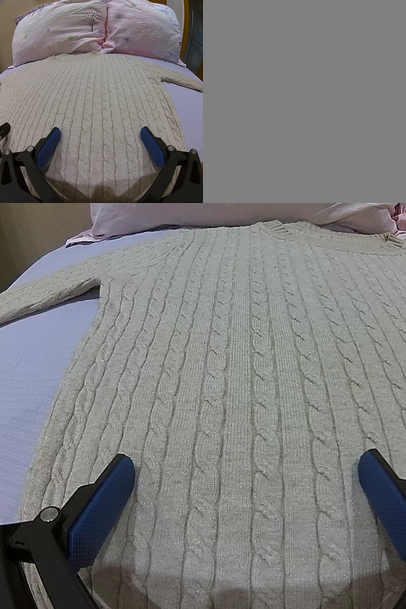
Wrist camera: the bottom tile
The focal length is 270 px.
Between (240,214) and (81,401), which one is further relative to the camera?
(240,214)

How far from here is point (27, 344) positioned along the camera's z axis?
0.21 m

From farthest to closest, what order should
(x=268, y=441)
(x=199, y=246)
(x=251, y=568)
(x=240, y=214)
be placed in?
(x=240, y=214) > (x=199, y=246) > (x=268, y=441) > (x=251, y=568)

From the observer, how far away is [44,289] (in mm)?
263

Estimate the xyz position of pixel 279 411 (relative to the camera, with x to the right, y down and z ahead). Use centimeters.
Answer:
(3.7, 0.3, 12.7)

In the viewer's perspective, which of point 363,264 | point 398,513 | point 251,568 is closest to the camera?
point 398,513

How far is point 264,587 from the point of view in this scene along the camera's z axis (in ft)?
0.27

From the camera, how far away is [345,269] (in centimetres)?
21.2

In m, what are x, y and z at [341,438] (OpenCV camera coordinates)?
(0.063, 0.016, 0.112)

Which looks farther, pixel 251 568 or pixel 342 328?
pixel 342 328

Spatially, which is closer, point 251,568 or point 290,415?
point 251,568

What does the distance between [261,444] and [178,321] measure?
4.27 inches

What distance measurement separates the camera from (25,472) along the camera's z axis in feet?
0.41

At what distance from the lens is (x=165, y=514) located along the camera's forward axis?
0.10 metres

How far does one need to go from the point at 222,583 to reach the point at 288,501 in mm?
43

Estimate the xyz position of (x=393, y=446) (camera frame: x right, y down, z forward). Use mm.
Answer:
(89, 21, 103)

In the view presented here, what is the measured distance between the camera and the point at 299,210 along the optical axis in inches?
11.21

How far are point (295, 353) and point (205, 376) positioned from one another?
5.4 cm

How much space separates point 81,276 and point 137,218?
0.16 meters

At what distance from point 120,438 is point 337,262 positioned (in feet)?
0.85

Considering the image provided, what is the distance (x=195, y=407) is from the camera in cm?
13.5

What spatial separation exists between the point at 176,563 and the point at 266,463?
0.187 ft

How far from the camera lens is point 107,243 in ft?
1.15
